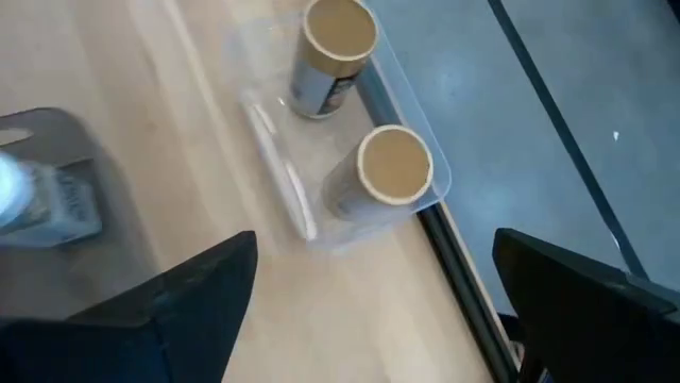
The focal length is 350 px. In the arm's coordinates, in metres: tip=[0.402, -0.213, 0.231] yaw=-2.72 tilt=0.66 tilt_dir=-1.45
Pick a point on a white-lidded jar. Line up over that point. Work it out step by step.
White-lidded jar: pixel (48, 205)
Spot straight below the gripper: (293, 274)
Error right in the picture ~ -0.169 m
Error up in the picture ~ 0.037 m
Picture right, in the arm's axes = (cos(yaw), sin(yaw)) = (cos(-2.72), sin(-2.72)) = (-0.912, -0.409)
Picture up, in the arm's axes = (-sin(yaw), cos(yaw)) = (0.409, -0.912)
Move = error right * picture right + error up * picture up = -0.169 * (-0.912, -0.409) + 0.037 * (0.409, -0.912) = (0.169, 0.035) m
New position = tip + move = (0.402, -0.213) + (0.169, 0.035) = (0.571, -0.178) m
Length of the move = sqrt(0.169**2 + 0.035**2) = 0.173 m
Lined up before the move (within 0.02 m)? 0.173 >= 0.02, so no
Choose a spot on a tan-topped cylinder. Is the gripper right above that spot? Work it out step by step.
Tan-topped cylinder: pixel (338, 31)
Spot straight below the gripper: (293, 274)
Error right in the picture ~ 0.014 m
Error up in the picture ~ 0.181 m
Picture right, in the arm's axes = (cos(yaw), sin(yaw)) = (cos(-2.72), sin(-2.72)) = (-0.912, -0.409)
Picture up, in the arm's axes = (-sin(yaw), cos(yaw)) = (0.409, -0.912)
Move = error right * picture right + error up * picture up = 0.014 * (-0.912, -0.409) + 0.181 * (0.409, -0.912) = (0.061, -0.171) m
New position = tip + move = (0.402, -0.213) + (0.061, -0.171) = (0.463, -0.384) m
Length of the move = sqrt(0.061**2 + (-0.171)**2) = 0.182 m
Lined up (within 0.02 m)? 0.182 >= 0.02, so no
